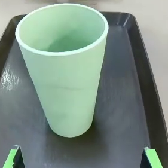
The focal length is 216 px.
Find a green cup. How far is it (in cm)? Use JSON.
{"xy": [62, 71], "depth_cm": 18.2}
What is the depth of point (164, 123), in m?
0.278
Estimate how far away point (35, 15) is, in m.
0.215
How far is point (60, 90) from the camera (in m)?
0.204
